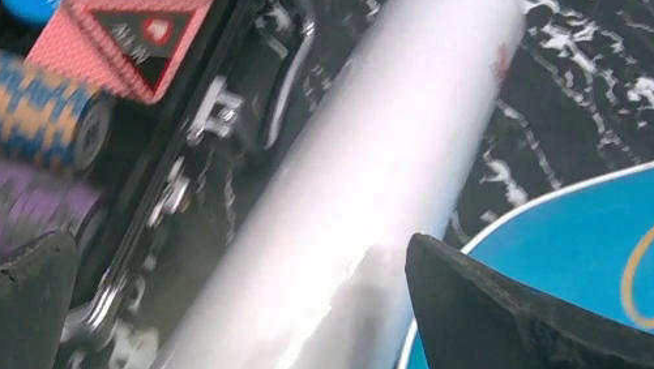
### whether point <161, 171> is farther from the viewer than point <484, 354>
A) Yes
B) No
A) Yes

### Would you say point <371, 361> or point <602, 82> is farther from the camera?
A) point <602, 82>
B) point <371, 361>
A) point <602, 82>

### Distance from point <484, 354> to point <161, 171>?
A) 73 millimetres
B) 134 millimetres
B) 134 millimetres

